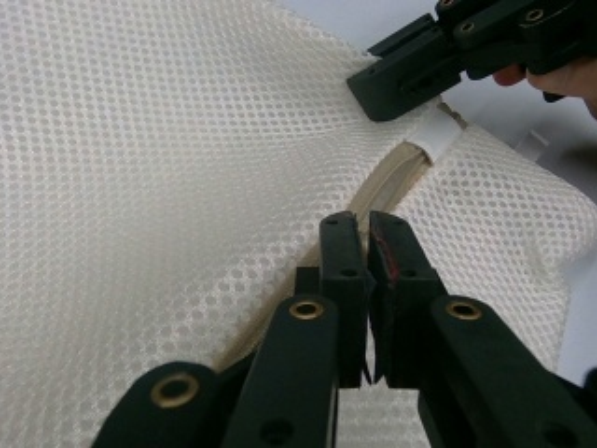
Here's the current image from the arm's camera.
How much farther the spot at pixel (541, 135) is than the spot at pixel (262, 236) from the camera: 9.3 centimeters.
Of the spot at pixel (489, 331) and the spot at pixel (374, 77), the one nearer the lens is the spot at pixel (489, 331).
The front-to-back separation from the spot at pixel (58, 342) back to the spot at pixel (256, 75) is 5.3 centimeters.
